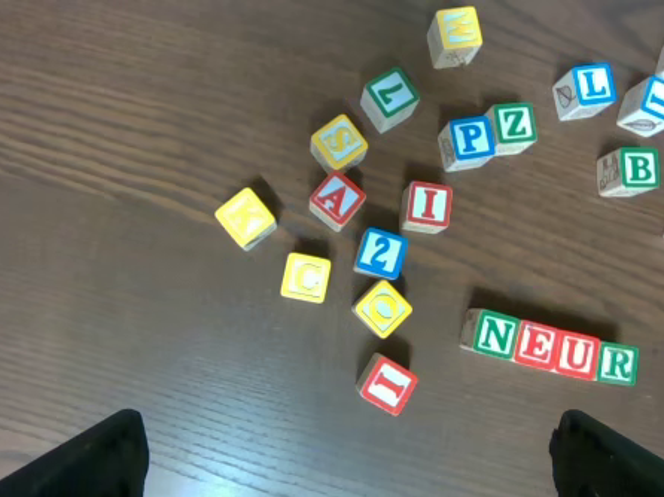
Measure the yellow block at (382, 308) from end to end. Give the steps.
True size ≈ 3.0 cm
Edges: (366, 325), (398, 293)
Size in pixels = √((398 − 366)² + (325 − 293)²) = 45 px
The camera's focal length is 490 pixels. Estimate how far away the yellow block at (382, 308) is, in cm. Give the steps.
Depth = focal length × true size ÷ size in pixels = 490 × 3.0 ÷ 45 = 32.7 cm
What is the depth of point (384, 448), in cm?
35.2
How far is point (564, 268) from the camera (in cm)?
37.4
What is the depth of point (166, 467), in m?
0.338
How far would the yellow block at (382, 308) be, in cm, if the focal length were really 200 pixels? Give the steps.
Depth = focal length × true size ÷ size in pixels = 200 × 3.0 ÷ 45 = 13.3 cm
